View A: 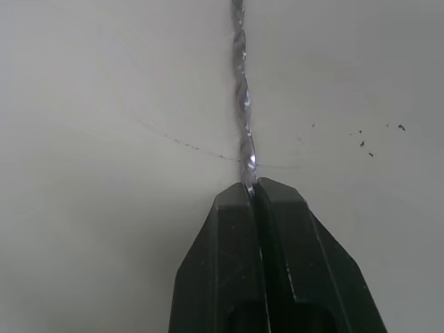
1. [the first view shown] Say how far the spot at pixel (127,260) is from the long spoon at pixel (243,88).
0.060 m.
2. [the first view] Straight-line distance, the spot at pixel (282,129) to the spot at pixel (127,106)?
0.047 m.
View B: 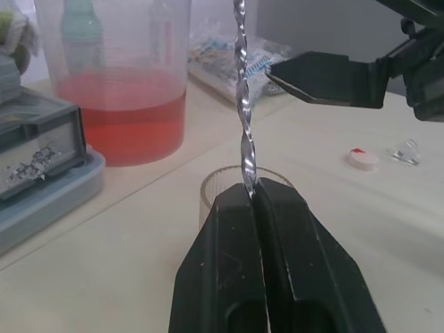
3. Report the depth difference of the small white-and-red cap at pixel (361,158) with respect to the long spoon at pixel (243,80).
0.360 m.
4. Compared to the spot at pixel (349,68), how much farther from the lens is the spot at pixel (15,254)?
0.109 m.
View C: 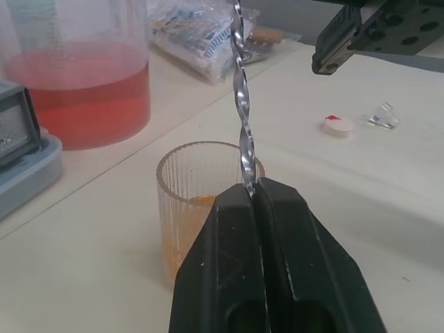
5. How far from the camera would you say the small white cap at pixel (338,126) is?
0.442 m.
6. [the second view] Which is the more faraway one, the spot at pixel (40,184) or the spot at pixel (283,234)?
The spot at pixel (40,184).
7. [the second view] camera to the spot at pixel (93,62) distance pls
0.360 m.
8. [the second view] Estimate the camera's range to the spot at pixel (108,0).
0.330 m.
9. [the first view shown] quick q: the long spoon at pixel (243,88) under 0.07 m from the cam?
No.
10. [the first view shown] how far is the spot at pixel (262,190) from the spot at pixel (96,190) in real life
0.047 m.
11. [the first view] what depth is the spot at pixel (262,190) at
0.089 m.
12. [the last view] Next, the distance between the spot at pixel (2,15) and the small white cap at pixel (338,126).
0.377 m.
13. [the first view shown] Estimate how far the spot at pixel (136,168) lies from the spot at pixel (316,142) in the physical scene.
0.052 m.
